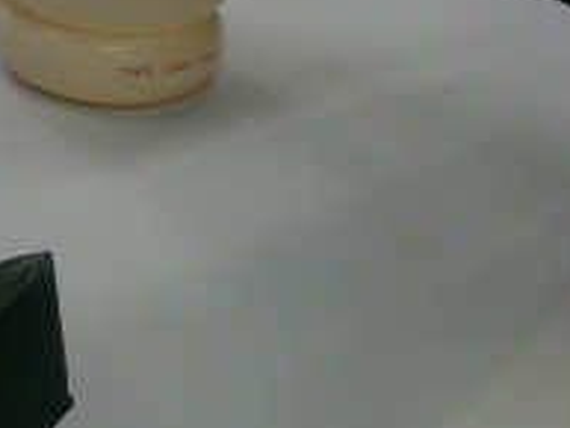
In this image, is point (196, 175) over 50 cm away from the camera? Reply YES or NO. NO
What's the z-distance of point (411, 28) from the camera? 42.1 cm
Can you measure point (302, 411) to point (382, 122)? 17.7 cm
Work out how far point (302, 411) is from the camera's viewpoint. 17.8 cm
